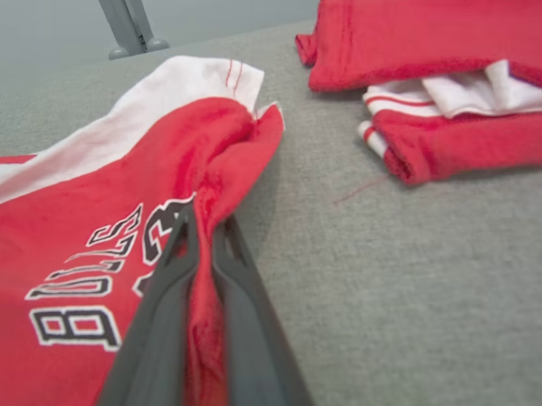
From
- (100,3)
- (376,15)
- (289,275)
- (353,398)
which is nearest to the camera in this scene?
(353,398)

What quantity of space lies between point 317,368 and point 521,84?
0.147 m

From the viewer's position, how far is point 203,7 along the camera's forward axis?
1.595 feet

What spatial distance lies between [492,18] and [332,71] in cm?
8.4

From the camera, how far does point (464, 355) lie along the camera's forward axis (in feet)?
0.380

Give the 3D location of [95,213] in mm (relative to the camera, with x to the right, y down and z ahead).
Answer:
(-78, 5, 136)

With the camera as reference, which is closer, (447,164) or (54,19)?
(447,164)

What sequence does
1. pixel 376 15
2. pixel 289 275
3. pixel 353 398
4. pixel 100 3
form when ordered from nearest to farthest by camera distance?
pixel 353 398
pixel 289 275
pixel 376 15
pixel 100 3

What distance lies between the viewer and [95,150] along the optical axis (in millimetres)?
150

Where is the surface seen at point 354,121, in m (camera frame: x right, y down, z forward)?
(0.042, -0.043, 0.182)

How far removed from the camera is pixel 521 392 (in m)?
0.110

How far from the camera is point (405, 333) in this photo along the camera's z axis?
0.119 metres

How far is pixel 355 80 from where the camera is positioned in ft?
0.595

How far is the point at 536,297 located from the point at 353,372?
6.8cm

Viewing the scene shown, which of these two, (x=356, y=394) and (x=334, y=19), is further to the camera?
(x=334, y=19)

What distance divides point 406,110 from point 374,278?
8.3 centimetres

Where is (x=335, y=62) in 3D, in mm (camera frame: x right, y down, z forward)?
(35, -78, 191)

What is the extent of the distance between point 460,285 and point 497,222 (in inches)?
1.32

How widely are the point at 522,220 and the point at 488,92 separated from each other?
6.0cm

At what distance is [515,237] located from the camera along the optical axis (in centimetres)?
14.0

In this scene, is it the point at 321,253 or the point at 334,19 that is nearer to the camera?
the point at 321,253

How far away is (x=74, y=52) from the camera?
1.651 ft

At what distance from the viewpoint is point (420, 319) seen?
12.2 cm
